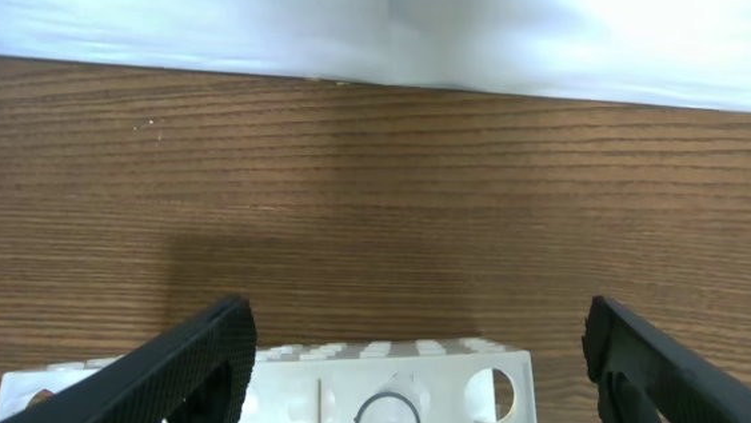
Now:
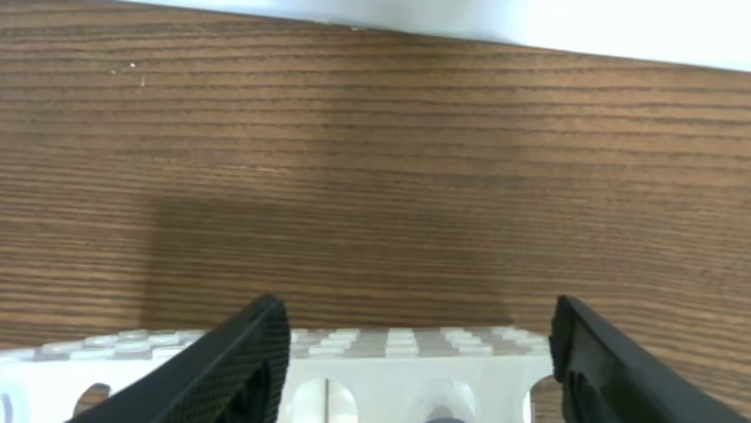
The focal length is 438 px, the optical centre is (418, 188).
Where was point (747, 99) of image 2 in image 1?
[685, 131]
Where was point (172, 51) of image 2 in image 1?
[184, 108]
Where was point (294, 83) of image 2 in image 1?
[288, 132]
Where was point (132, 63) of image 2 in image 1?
[151, 120]
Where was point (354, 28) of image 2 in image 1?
[339, 83]
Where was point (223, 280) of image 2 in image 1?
hidden
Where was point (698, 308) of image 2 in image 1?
[645, 318]
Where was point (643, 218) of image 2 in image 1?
[595, 239]
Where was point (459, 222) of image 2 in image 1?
[433, 248]
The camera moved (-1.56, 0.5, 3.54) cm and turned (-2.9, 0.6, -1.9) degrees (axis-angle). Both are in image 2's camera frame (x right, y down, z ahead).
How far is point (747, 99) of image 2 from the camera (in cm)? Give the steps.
Match in image 1: (685, 131)
Lens distortion: small
With the camera's turn undone = (685, 131) rotated by (2.9, -0.6, 1.9) degrees = (683, 118)
Shift in x = 683 − 747 = -64 px
Pixels from centre = 683 − 418 = 265 px
Depth = (focal length × move right − pixels from centre × move ahead) ÷ shift = (438 × (-1.56) − 265 × 3.54) ÷ (-64) = (-683.28 − 938.1) ÷ (-64) = -1621.38 ÷ (-64) = 25.3 cm
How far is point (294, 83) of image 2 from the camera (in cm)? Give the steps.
Match in image 1: (288, 132)
Lens distortion: small
With the camera's turn undone = (288, 132) rotated by (2.9, -0.6, 1.9) degrees = (284, 105)
Shift in y = 105 − 83 = 22 px
Pixels from centre = 105 − 188 = -83 px
Depth = (focal length × move down − pixels from centre × move ahead) ÷ shift = (438 × 0.5 − (-83) × 3.54) ÷ 22 = (219 − (-293.82)) ÷ 22 = 512.82 ÷ 22 = 23.3 cm
